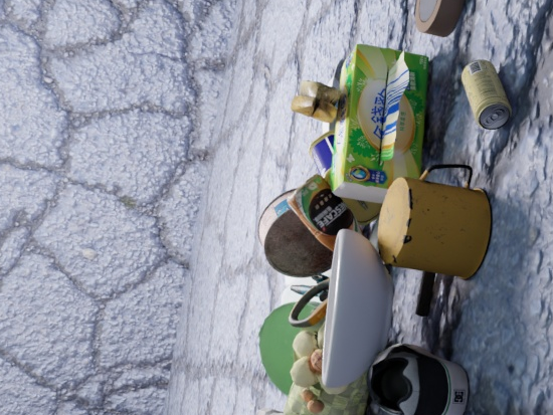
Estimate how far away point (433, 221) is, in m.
0.94
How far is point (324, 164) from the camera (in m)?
1.27
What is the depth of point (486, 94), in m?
0.96
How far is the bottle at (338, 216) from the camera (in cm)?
122.8
